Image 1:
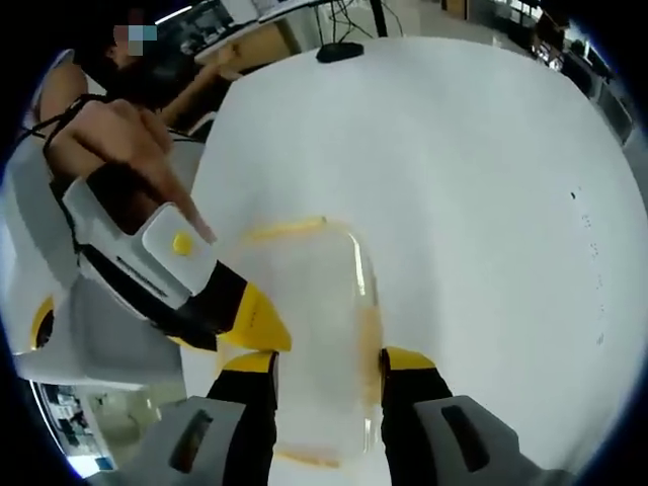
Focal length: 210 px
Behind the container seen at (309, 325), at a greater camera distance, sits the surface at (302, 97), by 0.104 metres.
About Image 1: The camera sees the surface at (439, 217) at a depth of 0.191 metres.
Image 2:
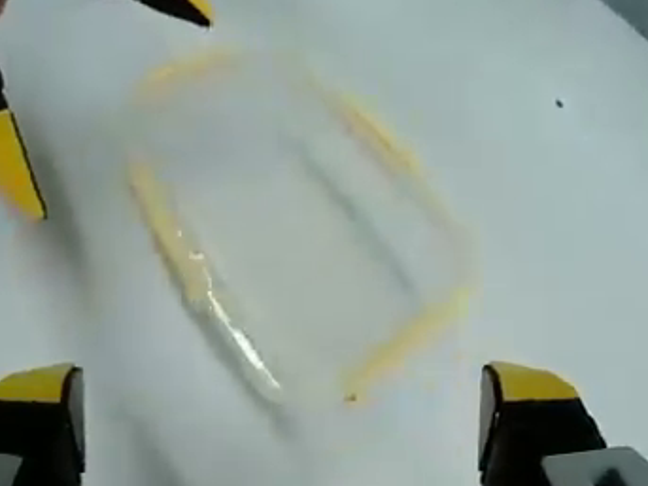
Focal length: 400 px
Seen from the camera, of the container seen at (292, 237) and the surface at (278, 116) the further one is the surface at (278, 116).
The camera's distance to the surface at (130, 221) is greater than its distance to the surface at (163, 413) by 0.045 metres.
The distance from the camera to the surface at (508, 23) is 0.442 metres.
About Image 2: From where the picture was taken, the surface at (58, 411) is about 0.073 metres away.
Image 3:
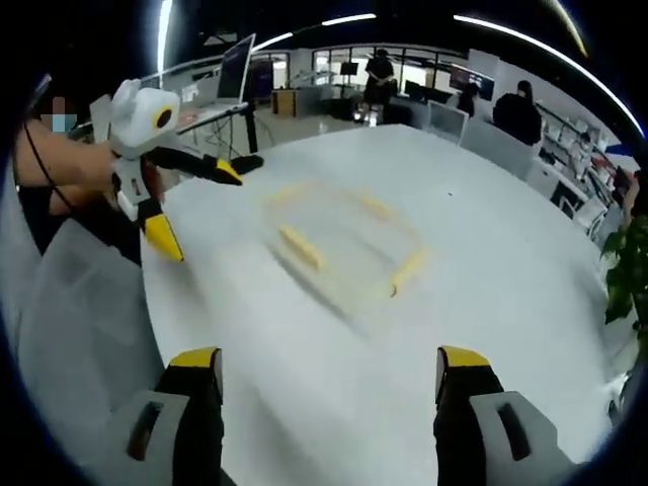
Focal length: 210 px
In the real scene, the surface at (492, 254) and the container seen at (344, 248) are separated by 0.270 metres, point to point.
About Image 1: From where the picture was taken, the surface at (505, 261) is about 0.159 metres away.
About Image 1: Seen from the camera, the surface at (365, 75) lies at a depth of 0.284 metres.
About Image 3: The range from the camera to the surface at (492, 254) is 0.298 metres.
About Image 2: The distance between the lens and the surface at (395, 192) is 0.268 metres.
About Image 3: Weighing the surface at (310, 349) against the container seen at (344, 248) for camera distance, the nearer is the surface at (310, 349).
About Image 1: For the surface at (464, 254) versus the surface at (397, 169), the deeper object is the surface at (397, 169).
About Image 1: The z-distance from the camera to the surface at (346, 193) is 0.225 metres.
